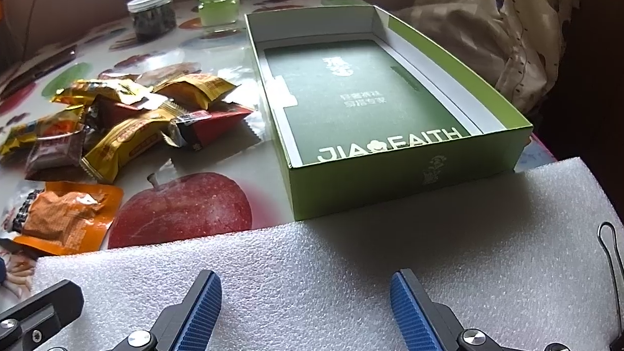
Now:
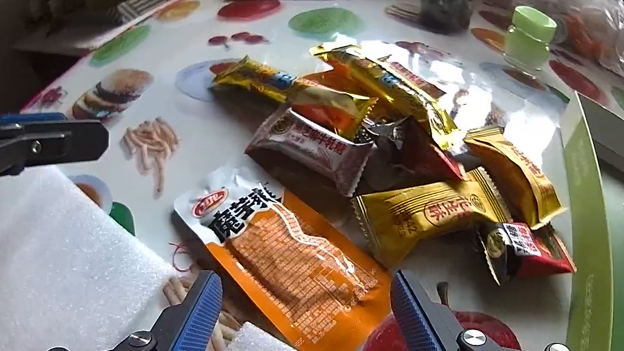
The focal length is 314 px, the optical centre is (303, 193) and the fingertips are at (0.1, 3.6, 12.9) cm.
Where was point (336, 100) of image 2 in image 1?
[60, 116]
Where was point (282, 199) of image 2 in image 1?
[45, 188]
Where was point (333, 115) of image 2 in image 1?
[61, 126]
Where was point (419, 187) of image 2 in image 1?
[112, 130]
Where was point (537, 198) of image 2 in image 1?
[204, 90]
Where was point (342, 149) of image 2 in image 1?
[67, 139]
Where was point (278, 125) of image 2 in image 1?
[34, 151]
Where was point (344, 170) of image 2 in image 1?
[72, 151]
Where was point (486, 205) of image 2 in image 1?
[165, 115]
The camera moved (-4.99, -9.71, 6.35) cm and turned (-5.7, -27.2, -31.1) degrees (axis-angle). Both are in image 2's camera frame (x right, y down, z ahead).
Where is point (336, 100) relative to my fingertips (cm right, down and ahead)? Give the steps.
Match in image 1: (60, 116)
Lens distortion: too large to triangulate
Depth: about 17.9 cm
Right of the camera: about 1.9 cm
Down from the camera: about -5.5 cm
Offset = (right, down, depth) - fingertips = (1.9, -5.5, 17.9) - (0.1, 3.6, 12.9) = (1.8, -9.1, 5.0) cm
Between the fingers? no
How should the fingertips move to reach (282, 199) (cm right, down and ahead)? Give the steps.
Match in image 1: (45, 188)
Lens distortion: too large to triangulate
Depth: about 16.3 cm
Right of the camera = (x - centre x) * depth / focal length = (282 - 303) * 16.3 / 314 = -1.1 cm
Down from the camera = (y - centre y) * depth / focal length = (199 - 193) * 16.3 / 314 = 0.3 cm
Offset = (right, down, depth) - fingertips = (-1.1, 0.3, 16.3) - (0.1, 3.6, 12.9) = (-1.2, -3.3, 3.4) cm
Between the fingers? no
